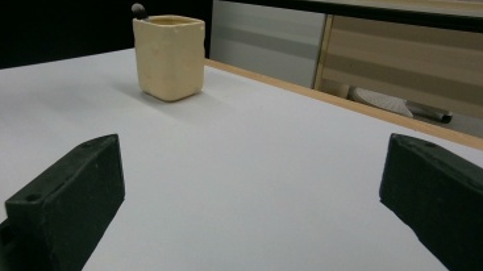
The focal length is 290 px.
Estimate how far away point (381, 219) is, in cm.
23.7
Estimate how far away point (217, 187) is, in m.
0.26
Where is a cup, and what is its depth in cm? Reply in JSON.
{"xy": [169, 34], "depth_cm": 37.0}
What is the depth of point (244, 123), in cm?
37.8
